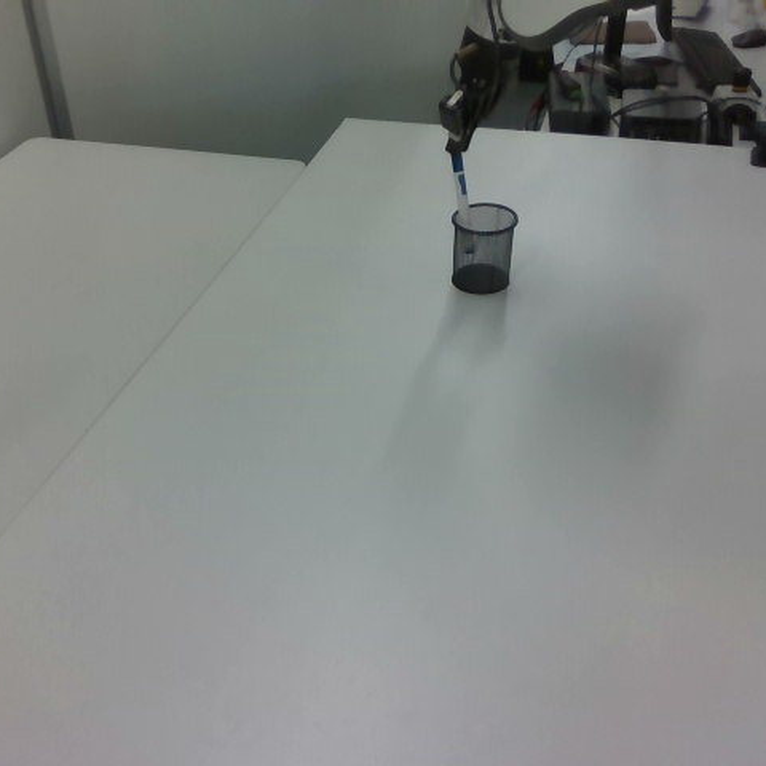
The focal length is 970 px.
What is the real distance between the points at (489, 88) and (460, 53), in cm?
6.7
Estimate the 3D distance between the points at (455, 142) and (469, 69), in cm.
11.5
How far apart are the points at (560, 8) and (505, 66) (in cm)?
20.3
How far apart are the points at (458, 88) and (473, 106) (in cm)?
3.5
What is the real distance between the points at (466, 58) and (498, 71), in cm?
4.3
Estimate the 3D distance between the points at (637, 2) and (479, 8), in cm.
24.0
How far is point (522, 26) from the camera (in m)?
1.03
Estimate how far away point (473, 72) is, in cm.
121.2
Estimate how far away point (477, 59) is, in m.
1.20
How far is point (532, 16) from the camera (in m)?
1.02
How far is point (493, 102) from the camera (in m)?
1.30
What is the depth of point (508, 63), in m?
1.20
